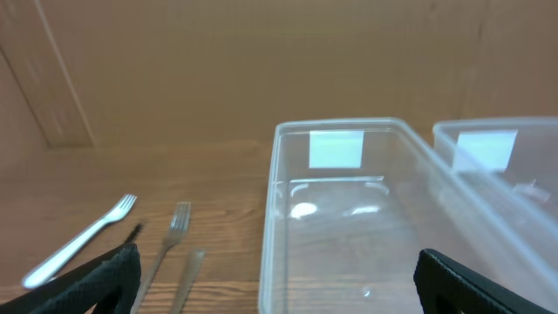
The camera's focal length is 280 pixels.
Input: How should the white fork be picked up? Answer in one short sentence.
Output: Grip it gently by the handle, keeping clear of the tines.
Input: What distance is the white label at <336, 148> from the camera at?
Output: ~43.5 cm.
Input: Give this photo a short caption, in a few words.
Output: Cutlery beside clear bins on a wooden table
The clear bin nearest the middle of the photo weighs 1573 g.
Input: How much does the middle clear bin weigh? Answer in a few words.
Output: 1573 g
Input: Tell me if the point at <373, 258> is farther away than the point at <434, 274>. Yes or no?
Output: Yes.
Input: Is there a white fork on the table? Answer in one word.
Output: Yes
